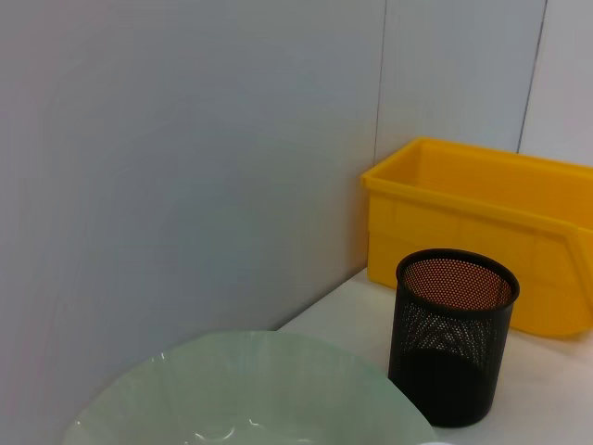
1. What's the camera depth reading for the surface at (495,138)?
The distance from the camera to the surface at (495,138) is 80.3 centimetres.
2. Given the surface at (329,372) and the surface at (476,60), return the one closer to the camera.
Measured from the camera, the closer of the surface at (329,372) and the surface at (476,60) is the surface at (329,372).
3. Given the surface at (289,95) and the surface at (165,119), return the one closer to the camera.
Between the surface at (289,95) and the surface at (165,119), the lens is nearest to the surface at (165,119).
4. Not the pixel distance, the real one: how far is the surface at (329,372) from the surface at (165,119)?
A string stretched from the surface at (329,372) to the surface at (165,119) would measure 20.3 centimetres.
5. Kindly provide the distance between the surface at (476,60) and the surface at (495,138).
The Euclidean distance from the surface at (476,60) to the surface at (495,138) measures 16.1 centimetres.
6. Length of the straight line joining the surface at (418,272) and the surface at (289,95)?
Going straight from the surface at (418,272) to the surface at (289,95) covers 16.8 centimetres.
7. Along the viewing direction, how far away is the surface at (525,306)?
In camera coordinates, the surface at (525,306) has a depth of 49.3 centimetres.
